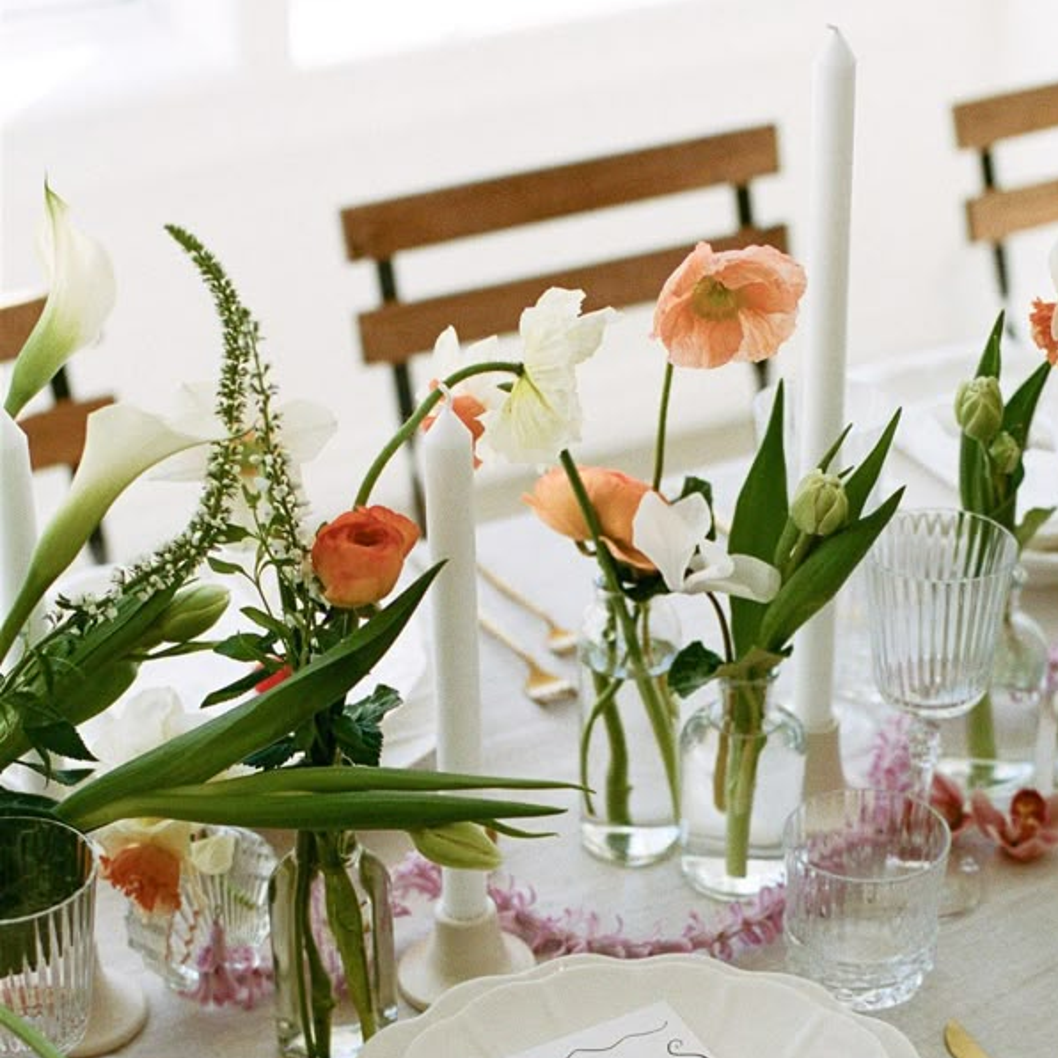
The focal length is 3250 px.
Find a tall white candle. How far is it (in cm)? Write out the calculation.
Pixel: (824, 329)
Edge pixels: (812, 725), (836, 27)
Size in pixels = √((836 - 812)² + (725 - 27)²) = 698 px
True size ≈ 32.8 cm
Depth = focal length · true size / size in pixels = 3250 · 32.8 / 698 = 152.7 cm
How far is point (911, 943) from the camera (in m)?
1.50
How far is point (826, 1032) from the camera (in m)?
1.44
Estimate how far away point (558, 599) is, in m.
1.86
